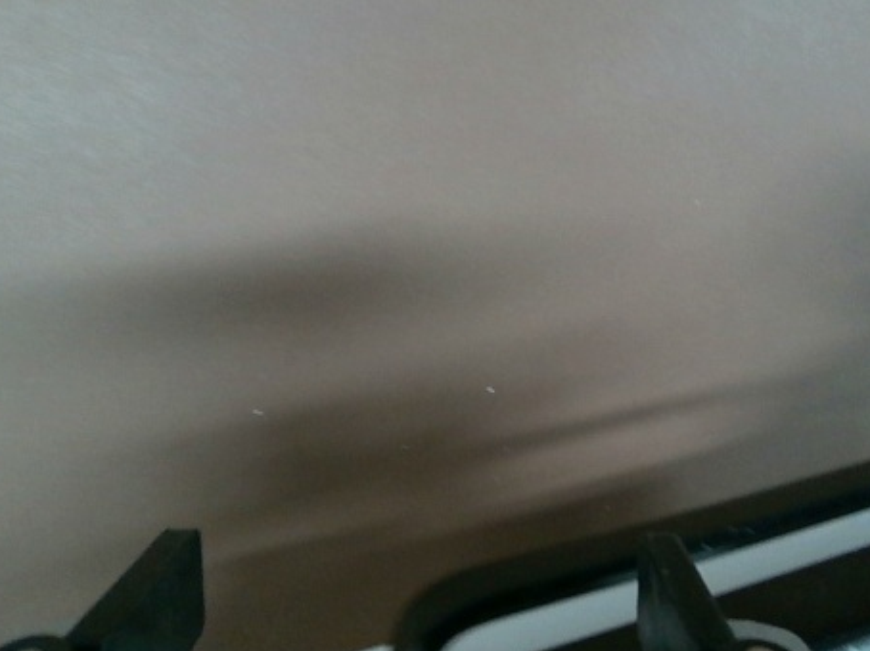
> which direction should the robot hand go, and how much, to face the glossy black handle at <529, 584> straight on
(Unit: inches)
The in-plane displacement between the gripper axis and the glossy black handle at <529, 584> amounts to 1.1 inches to the right and 1.5 inches down.
> Give the along-axis distance from the fingertip plane to the glossy black handle at <529, 584>. (Unit: inches)
Ignoring sideways offset, the glossy black handle at <529, 584> is ahead of the fingertips along the approach axis by 2.2 inches.
